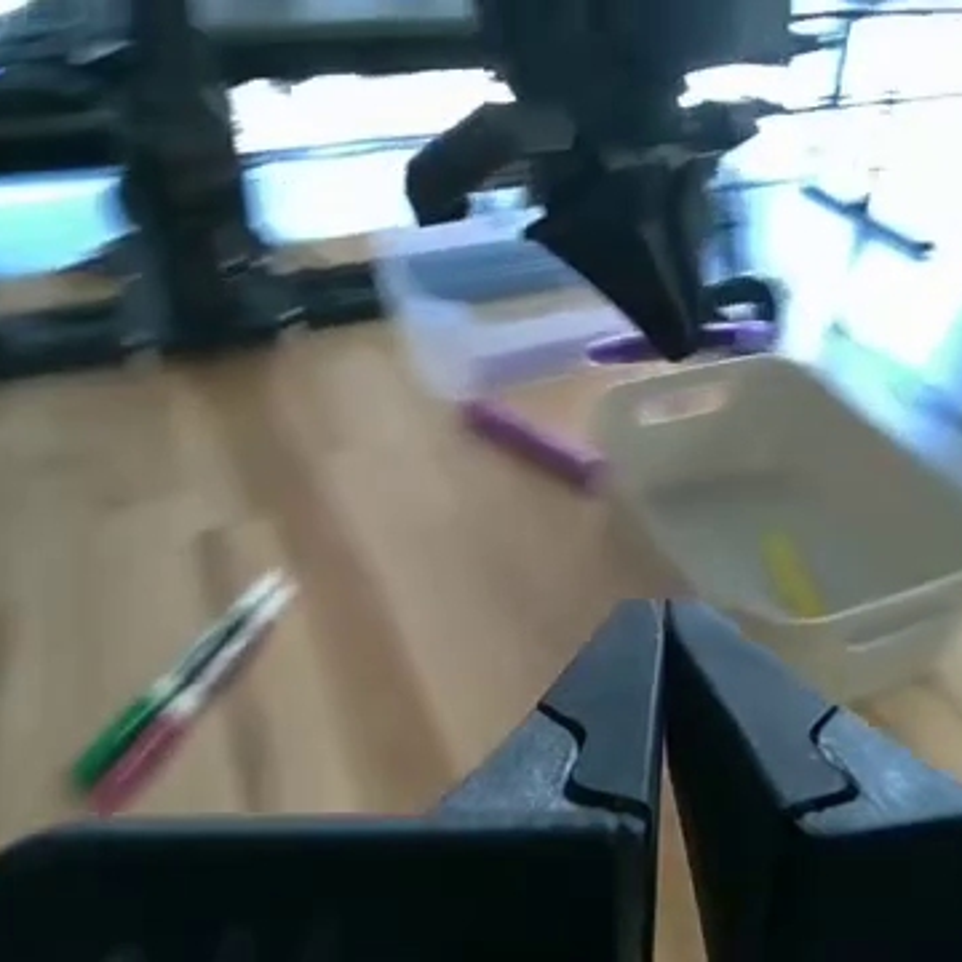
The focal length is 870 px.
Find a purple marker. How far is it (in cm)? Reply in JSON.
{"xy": [559, 455], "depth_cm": 54.7}
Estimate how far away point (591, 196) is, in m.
0.313
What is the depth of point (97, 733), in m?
0.384
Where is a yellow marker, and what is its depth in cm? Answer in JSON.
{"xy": [792, 578], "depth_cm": 47.5}
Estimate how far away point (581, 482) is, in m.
0.541
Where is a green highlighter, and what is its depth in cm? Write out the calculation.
Position in the image: (108, 746)
Opposite edges: (74, 782), (280, 576)
Size in the image = √((280 − 74)² + (782 − 576)²) = 291 px
Physical size ≈ 13.3 cm
Distance from the camera = focal length × physical size / size in the image = 870 × 13.3 / 291 = 39.8 cm
